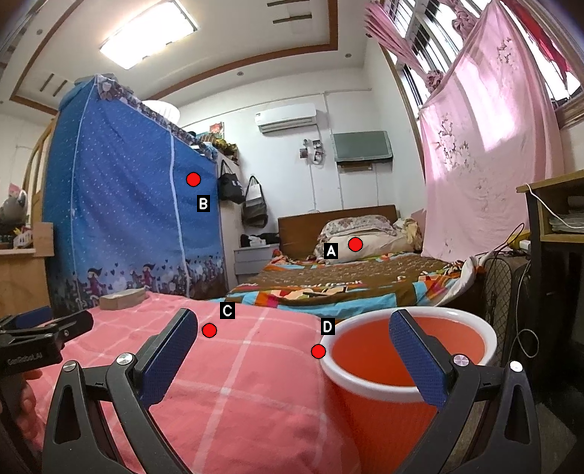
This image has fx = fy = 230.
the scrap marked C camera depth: 32 cm.
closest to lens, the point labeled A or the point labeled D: The point labeled D.
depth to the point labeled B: 166 cm.
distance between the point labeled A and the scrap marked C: 187 cm.
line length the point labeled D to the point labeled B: 170 cm.
